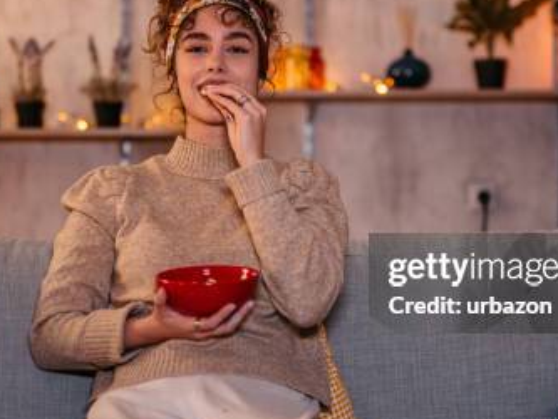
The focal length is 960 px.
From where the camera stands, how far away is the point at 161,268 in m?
1.70

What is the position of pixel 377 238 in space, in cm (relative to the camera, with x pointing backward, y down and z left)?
(-196, 6, -20)

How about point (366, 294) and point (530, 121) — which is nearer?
point (366, 294)

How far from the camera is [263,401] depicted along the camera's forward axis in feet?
5.13

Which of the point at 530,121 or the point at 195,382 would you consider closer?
the point at 195,382

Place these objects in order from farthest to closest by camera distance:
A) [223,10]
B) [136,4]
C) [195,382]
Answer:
[136,4]
[223,10]
[195,382]

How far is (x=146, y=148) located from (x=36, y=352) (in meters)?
2.65

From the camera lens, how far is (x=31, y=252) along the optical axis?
1922 millimetres

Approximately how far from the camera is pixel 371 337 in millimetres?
1888

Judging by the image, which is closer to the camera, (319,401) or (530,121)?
(319,401)

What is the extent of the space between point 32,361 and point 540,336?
99 centimetres

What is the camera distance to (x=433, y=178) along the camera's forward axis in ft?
14.5

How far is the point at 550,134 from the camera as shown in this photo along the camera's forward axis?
4419 millimetres

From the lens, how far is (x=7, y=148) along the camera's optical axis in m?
4.35

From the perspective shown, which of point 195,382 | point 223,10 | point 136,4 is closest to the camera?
point 195,382

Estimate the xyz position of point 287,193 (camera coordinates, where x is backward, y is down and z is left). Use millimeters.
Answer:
(-1762, -29, -15)

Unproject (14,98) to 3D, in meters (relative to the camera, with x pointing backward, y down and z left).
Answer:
(-4.06, -0.47, 1.12)

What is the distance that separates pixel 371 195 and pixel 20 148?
1.61 metres

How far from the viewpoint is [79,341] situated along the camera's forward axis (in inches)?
63.7

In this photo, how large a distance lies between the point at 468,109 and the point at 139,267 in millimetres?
2961

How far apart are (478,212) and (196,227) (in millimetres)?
2818

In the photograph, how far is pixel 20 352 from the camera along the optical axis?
183 centimetres

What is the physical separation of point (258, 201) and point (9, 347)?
58 centimetres
